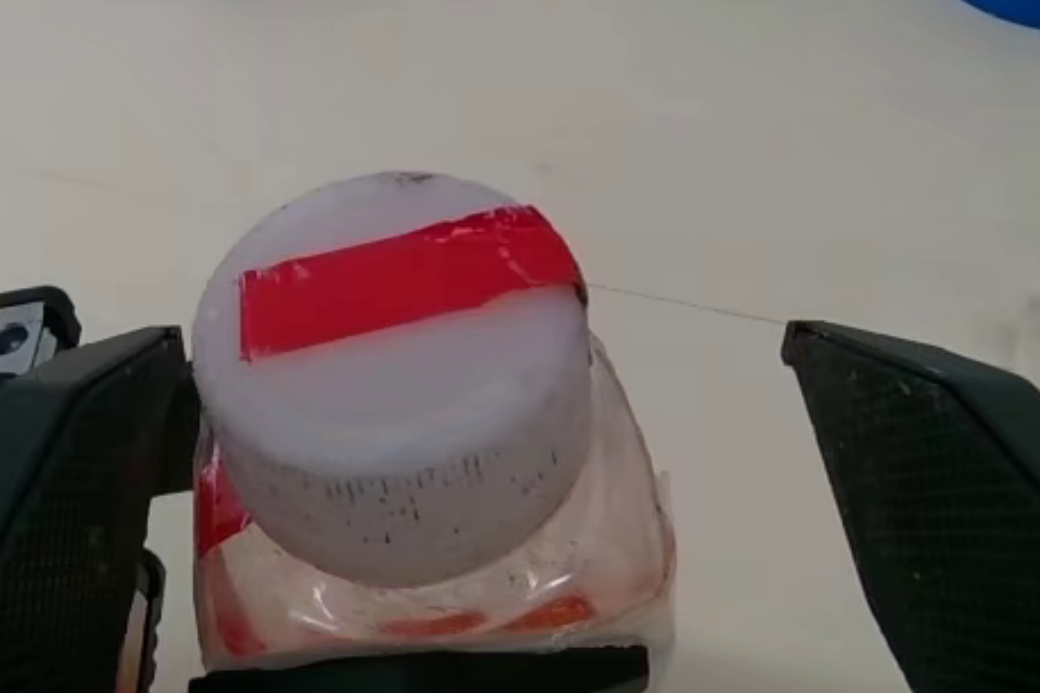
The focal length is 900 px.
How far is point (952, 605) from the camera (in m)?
0.073
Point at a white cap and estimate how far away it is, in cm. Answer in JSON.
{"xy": [403, 453], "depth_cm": 8.1}
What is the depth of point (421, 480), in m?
0.082
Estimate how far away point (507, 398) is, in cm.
8.3
